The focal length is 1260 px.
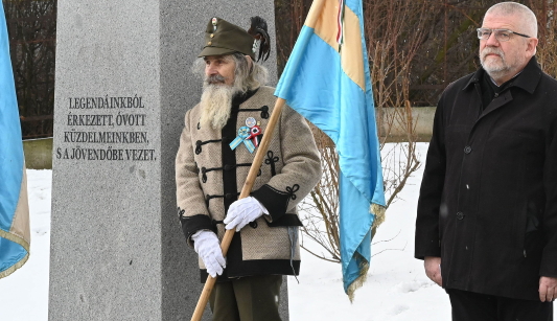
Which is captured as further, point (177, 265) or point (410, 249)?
point (410, 249)

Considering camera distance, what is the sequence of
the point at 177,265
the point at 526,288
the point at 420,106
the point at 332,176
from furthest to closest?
the point at 420,106
the point at 332,176
the point at 177,265
the point at 526,288

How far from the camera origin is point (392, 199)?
11429 mm

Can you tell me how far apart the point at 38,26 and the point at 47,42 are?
0.28 meters

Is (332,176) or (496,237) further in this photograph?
(332,176)

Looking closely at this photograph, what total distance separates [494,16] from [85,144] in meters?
2.12

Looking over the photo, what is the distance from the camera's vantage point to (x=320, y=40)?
18.7 ft

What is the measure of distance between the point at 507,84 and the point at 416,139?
360 inches

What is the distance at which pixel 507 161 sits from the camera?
4.99 metres

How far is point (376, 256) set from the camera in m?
12.0

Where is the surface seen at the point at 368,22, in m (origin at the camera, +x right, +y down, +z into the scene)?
(0.86, -1.32, 12.15)

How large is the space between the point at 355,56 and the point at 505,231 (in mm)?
1173

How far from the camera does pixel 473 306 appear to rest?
16.8ft

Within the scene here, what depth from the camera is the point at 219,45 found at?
218 inches

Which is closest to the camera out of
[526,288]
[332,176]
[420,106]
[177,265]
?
[526,288]

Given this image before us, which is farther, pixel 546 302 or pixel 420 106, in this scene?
pixel 420 106

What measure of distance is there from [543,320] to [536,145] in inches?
27.6

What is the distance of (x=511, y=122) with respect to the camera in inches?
198

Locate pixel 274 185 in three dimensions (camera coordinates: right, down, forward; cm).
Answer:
(-2, 11, 546)

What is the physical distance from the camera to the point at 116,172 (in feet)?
19.7

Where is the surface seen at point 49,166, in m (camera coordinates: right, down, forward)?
(-2.94, 0.09, 16.67)

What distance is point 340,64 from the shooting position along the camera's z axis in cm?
568

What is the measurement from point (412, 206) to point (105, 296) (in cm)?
766
